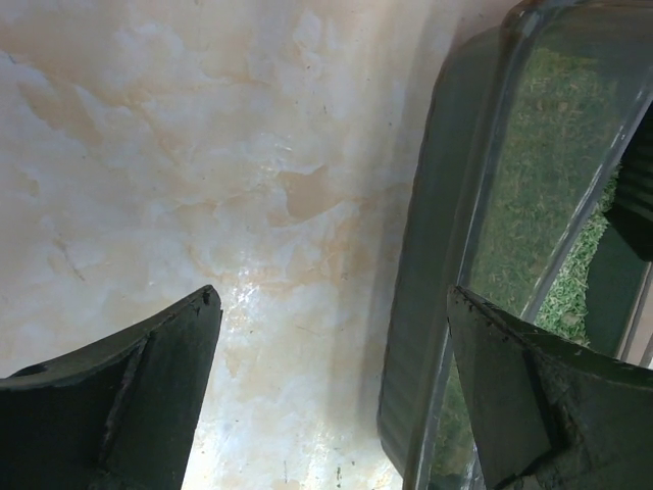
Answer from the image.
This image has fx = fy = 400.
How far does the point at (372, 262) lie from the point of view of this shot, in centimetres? 25.5 cm
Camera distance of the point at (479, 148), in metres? 0.190 m
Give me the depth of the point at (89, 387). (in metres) 0.069 m
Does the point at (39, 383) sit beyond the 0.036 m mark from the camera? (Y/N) Y
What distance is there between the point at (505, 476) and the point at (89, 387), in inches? 3.8 in
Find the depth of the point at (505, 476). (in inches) 3.9 in
